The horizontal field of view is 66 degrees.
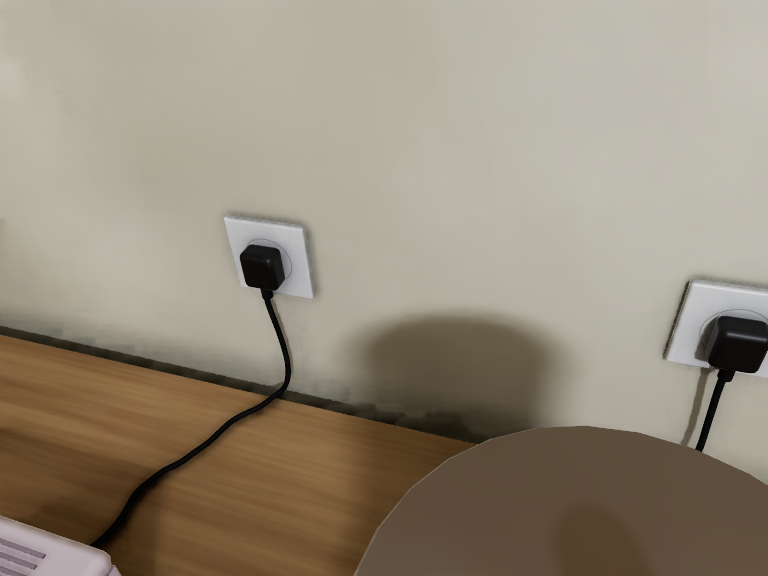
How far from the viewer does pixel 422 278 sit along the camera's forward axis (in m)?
0.538

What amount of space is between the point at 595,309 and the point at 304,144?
11.14 inches

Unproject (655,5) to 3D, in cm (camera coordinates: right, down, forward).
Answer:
(16.4, -17.1, 35.5)

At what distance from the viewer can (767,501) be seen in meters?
0.202

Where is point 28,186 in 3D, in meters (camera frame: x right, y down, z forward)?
(-0.385, -0.110, 0.636)

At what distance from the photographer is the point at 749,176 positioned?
15.58 inches

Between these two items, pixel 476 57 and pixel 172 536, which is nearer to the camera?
pixel 476 57

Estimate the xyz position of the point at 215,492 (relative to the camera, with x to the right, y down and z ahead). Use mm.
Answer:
(-163, 197, 566)

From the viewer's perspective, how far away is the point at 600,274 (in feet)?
1.565

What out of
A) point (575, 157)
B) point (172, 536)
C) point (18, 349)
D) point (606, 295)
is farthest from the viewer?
point (18, 349)

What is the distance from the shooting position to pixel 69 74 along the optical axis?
0.527 meters

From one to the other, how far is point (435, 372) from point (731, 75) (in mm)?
366

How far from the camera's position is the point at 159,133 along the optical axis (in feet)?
1.754

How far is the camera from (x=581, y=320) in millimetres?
510

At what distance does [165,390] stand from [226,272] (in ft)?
0.559

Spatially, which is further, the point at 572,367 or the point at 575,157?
the point at 572,367

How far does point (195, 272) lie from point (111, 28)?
9.77 inches

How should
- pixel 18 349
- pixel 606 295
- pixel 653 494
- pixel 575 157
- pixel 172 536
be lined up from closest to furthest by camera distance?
1. pixel 653 494
2. pixel 575 157
3. pixel 606 295
4. pixel 172 536
5. pixel 18 349

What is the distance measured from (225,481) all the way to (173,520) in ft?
0.186

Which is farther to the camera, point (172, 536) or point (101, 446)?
point (101, 446)

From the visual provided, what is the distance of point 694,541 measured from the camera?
0.631 feet

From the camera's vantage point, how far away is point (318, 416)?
0.635m

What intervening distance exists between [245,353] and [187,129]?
27.6 cm
